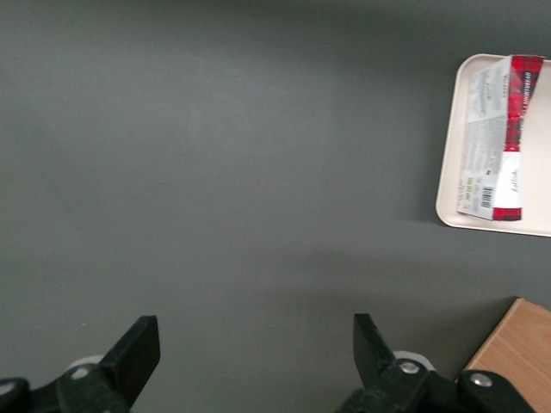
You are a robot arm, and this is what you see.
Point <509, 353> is 2.2 inches above the tabletop.
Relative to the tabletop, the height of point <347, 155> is 0.0 inches.
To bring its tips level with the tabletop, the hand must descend 15.1 inches.
